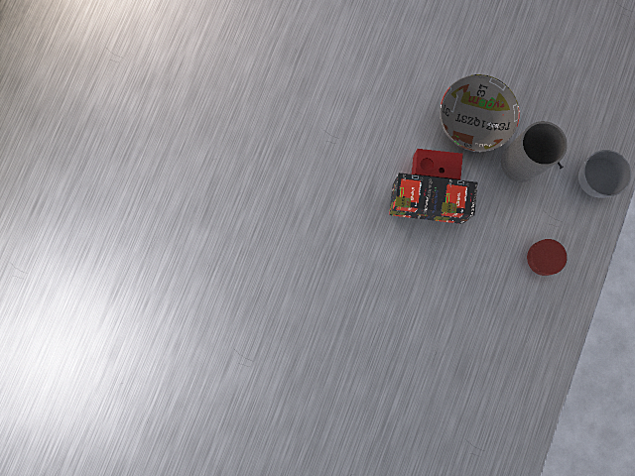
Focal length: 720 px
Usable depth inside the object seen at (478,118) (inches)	1.6 in
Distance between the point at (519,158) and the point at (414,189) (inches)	5.5 in
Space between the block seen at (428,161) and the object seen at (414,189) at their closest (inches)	0.3 in
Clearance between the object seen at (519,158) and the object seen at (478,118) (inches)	0.2 in
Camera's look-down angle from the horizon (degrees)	82°
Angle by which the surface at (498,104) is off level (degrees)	50°
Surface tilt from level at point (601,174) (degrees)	0°
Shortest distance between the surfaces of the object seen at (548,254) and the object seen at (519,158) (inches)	3.3 in
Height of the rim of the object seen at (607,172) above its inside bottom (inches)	1.1 in
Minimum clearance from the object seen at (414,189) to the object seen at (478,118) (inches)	1.9 in
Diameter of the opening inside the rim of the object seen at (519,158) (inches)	2.1 in
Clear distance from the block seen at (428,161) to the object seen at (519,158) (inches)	2.4 in
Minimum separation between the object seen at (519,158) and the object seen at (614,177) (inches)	1.9 in
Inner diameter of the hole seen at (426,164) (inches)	0.7 in
